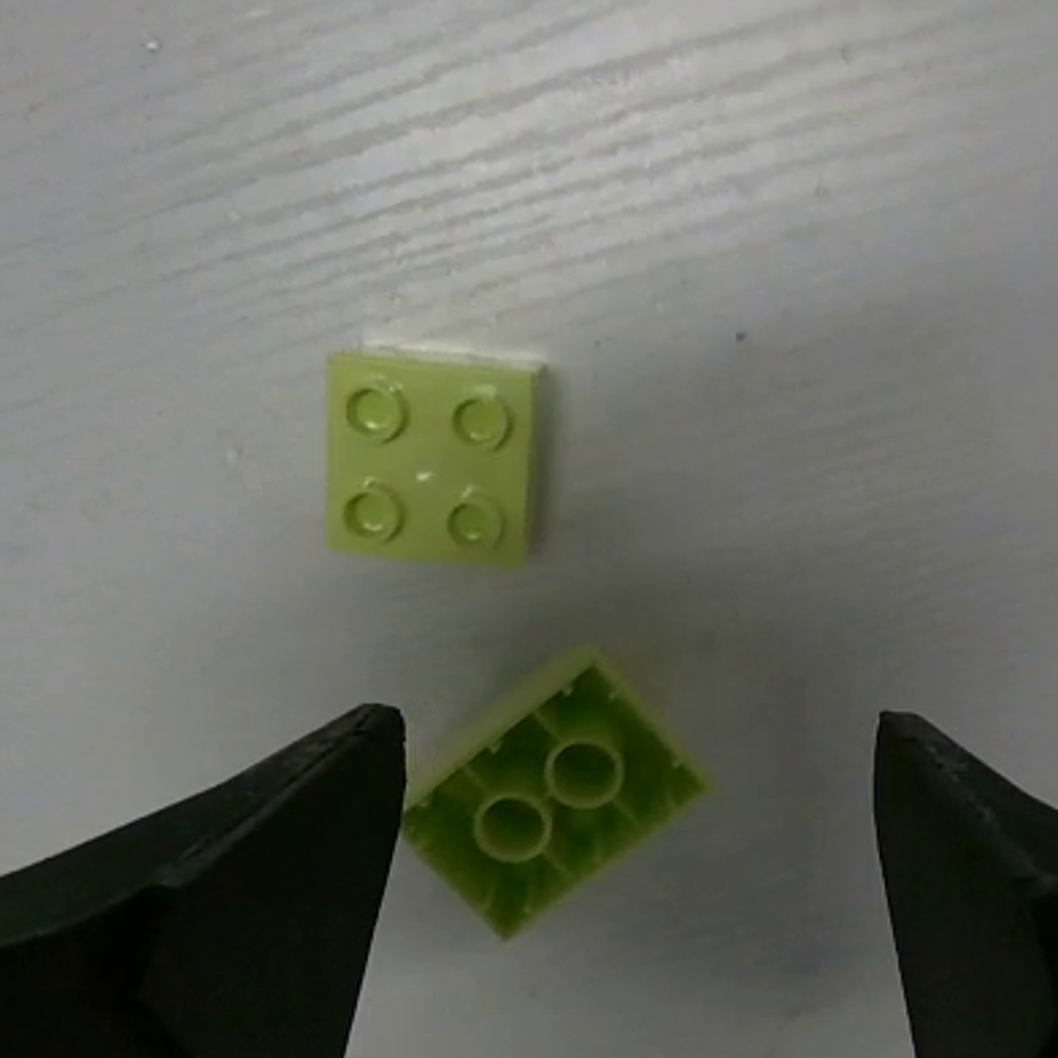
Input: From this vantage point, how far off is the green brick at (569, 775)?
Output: about 18.1 centimeters
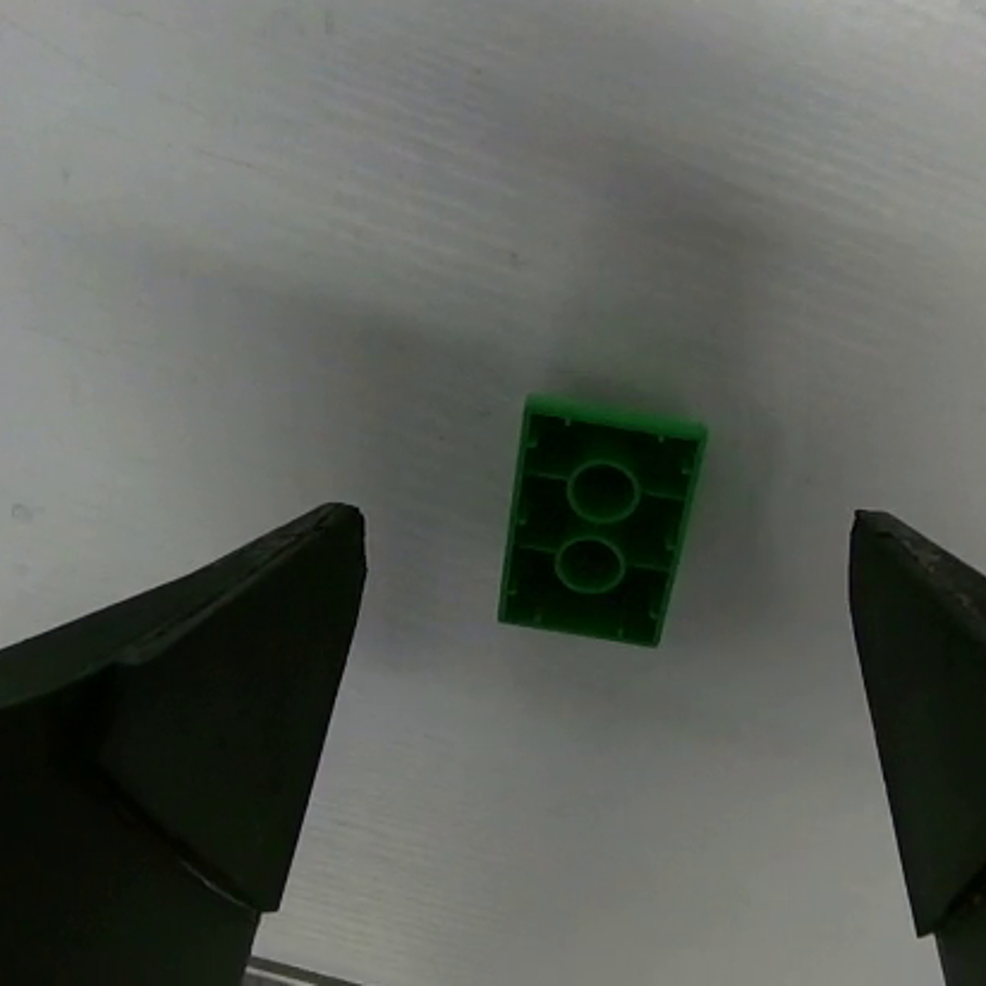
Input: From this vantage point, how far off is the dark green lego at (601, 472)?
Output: about 17.1 centimeters
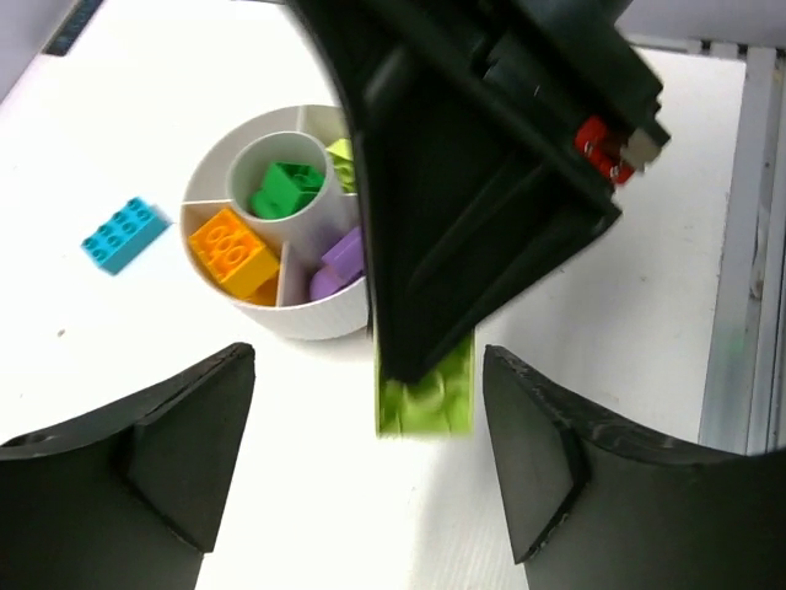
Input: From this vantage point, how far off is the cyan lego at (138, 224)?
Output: about 40.5 centimeters
